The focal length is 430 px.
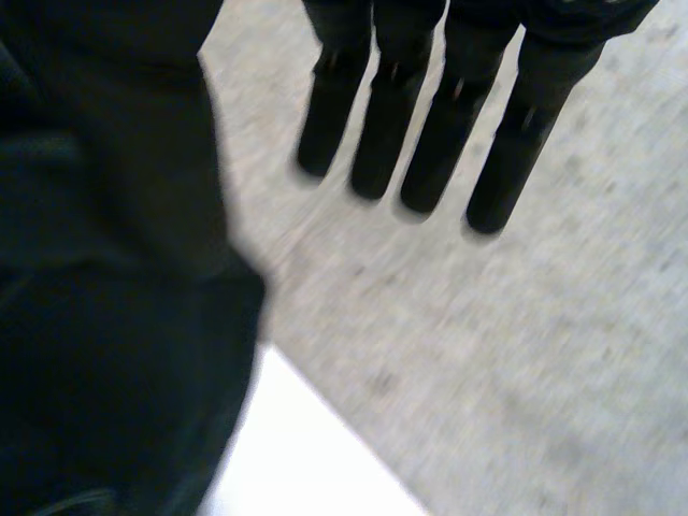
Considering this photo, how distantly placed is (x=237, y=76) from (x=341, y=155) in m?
0.209

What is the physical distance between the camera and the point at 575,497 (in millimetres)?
427

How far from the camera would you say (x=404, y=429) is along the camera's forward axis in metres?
0.484

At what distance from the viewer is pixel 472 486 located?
0.456 meters

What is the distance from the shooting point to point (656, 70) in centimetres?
45.6

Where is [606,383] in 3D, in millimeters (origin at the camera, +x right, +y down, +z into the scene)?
(274, 132, 431)

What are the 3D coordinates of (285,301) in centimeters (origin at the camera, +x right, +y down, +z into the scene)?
(-7.1, 6.1, 54.8)

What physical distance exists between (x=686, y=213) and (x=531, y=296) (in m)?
0.173

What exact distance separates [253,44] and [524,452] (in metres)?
0.629

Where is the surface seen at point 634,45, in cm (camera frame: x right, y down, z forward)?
(32.7, -23.2, 46.5)

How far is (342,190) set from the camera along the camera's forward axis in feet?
1.785

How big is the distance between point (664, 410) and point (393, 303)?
288mm

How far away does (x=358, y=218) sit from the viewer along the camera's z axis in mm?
533

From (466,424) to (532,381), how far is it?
86 mm

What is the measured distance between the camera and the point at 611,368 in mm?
431

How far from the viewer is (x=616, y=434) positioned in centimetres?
42.3

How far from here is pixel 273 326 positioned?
549 millimetres

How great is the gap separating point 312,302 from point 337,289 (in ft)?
0.120
